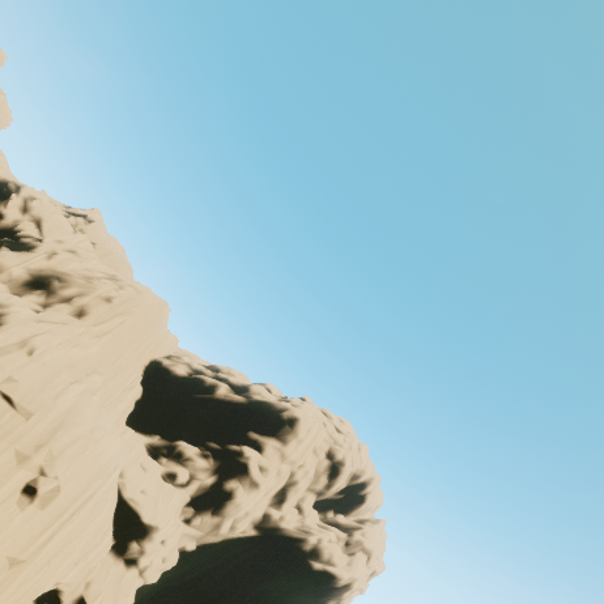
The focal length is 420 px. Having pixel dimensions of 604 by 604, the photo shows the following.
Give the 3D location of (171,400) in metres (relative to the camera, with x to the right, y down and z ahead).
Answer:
(-11.67, 8.97, 36.44)

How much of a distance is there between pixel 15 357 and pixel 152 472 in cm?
1322

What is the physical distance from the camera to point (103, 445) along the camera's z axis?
22390 mm

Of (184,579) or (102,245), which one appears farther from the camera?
(102,245)

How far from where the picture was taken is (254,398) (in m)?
38.8

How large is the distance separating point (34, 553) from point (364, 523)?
1334 inches

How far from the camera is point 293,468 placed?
37166mm

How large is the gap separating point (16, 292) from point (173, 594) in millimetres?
30087

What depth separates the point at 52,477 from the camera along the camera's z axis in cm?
1892

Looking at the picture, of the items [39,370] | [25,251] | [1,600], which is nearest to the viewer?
[1,600]

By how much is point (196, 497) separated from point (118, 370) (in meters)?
11.6

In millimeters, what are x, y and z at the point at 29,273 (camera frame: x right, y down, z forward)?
(-19061, -1781, 29261)

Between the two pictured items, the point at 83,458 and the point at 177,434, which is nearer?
the point at 83,458

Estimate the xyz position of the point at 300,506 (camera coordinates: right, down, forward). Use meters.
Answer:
(-0.27, 20.00, 38.80)

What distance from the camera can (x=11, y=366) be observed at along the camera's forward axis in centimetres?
1916

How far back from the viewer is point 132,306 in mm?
31676

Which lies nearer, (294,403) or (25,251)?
(25,251)

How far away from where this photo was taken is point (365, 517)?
44.9 metres

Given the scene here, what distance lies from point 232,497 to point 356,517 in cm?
1828

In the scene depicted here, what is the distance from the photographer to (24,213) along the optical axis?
37116 mm

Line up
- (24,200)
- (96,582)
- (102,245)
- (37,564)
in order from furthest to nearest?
(102,245) → (24,200) → (96,582) → (37,564)

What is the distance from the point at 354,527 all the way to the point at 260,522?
1066 cm

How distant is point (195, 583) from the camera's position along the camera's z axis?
35891 millimetres
